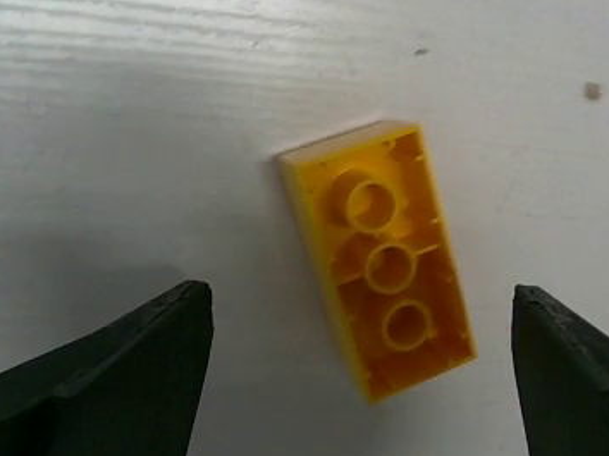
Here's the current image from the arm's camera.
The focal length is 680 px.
In this picture, how far from the camera is the orange lego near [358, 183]?
15.7cm

